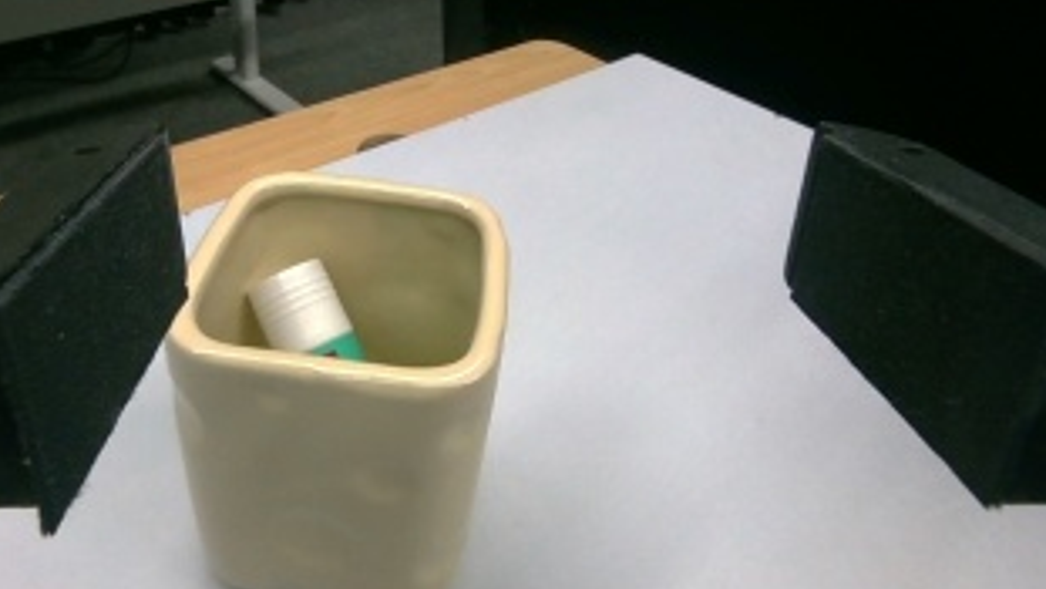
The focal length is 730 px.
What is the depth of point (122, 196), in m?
0.08
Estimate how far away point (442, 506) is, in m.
0.19
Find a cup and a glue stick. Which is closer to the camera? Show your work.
Cup: pixel (331, 442), depth ~ 17.3 cm
Glue stick: pixel (297, 304), depth ~ 22.2 cm
Compare the depths: 17.3 < 22.2
Closer: cup
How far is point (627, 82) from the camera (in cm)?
56.8
